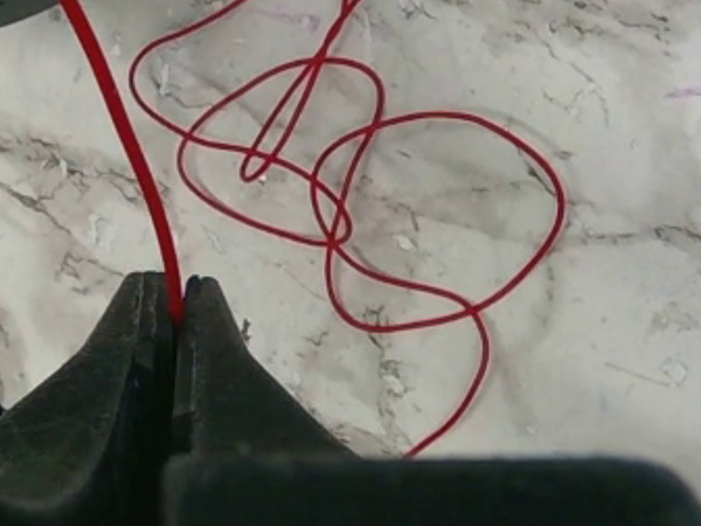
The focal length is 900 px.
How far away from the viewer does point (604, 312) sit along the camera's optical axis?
27.2 cm

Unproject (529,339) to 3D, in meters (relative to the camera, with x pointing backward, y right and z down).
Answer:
(-0.280, 0.051, 0.022)

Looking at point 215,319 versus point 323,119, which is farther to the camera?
point 323,119

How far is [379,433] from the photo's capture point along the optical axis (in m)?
0.300

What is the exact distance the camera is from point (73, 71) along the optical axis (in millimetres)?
323

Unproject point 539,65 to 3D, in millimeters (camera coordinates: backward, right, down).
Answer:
(-269, 54, -58)

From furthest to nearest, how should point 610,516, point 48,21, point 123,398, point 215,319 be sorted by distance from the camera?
1. point 48,21
2. point 215,319
3. point 123,398
4. point 610,516

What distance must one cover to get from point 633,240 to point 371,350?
0.281 feet

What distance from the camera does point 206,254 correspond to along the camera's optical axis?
0.313m

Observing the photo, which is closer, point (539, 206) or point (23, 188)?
point (539, 206)

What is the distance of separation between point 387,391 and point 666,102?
11.9 cm

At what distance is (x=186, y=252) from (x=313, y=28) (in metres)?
0.090

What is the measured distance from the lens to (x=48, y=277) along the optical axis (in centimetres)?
33.8

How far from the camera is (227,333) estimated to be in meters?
0.113

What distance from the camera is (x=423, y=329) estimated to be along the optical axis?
0.954ft

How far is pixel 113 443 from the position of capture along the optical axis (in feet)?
0.258

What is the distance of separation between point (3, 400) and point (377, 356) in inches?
6.26

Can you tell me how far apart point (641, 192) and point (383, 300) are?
0.082m

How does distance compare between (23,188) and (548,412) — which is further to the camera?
(23,188)

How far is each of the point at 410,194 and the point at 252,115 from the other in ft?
0.197

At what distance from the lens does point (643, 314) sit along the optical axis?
0.269 meters

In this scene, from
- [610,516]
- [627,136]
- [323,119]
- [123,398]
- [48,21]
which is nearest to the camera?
[610,516]

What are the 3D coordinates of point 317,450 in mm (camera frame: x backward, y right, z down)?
(-79, -3, 16)
